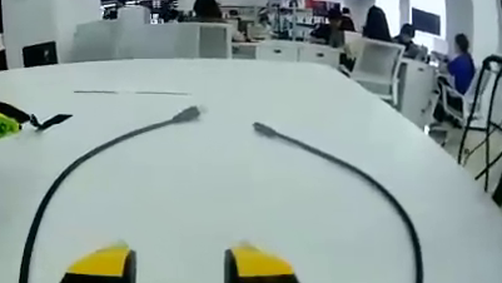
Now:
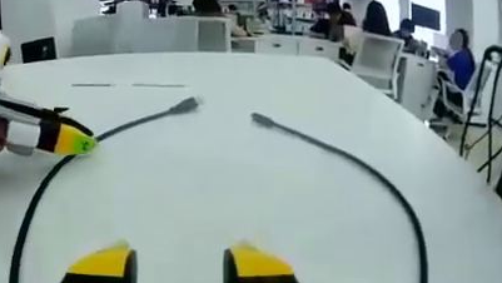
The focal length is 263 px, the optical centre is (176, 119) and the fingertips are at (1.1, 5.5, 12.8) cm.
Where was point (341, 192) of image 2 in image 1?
[340, 201]
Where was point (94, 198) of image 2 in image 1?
[100, 206]
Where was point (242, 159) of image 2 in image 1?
[244, 169]
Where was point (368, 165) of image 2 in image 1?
[367, 175]
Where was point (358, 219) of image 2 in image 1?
[357, 228]
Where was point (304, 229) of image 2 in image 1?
[305, 238]
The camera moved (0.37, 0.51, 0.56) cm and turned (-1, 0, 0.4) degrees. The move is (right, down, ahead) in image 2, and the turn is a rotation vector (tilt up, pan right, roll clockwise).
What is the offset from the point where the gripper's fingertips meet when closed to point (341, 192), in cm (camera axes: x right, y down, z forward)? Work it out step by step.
Match in image 1: (340, 201)
Lens distortion: too large to triangulate
Depth ≈ 18.2 cm
Right of the camera ≈ 13.6 cm
Down from the camera ≈ 6.0 cm
Offset = (right, down, depth) − fingertips = (13.6, 6.0, 18.2) − (1.1, 5.5, 12.8) = (12.5, 0.5, 5.4) cm
Is that point where the fingertips would close? no
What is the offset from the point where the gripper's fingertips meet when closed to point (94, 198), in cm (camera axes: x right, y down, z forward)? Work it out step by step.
Match in image 1: (100, 206)
Lens distortion: small
With the camera's turn undone = (100, 206) rotated by (1, 0, -0.4) degrees = (101, 201)
Parallax in x = 101 − 94 = 7 px, too small to triangulate
Depth ≈ 19.9 cm
Right of the camera ≈ -6.7 cm
Down from the camera ≈ 6.4 cm
Offset = (right, down, depth) − fingertips = (-6.7, 6.4, 19.9) − (1.1, 5.5, 12.8) = (-7.8, 0.9, 7.1) cm
Is that point where the fingertips would close? no
